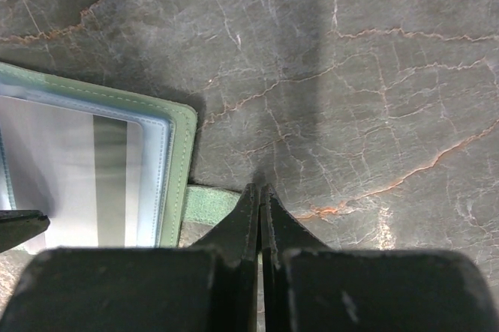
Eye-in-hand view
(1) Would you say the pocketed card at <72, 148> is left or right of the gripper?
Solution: Left.
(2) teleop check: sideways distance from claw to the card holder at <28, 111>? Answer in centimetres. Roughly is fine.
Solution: Left by 9 centimetres.
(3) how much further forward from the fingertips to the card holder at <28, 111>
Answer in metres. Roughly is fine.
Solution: 0.01 metres.
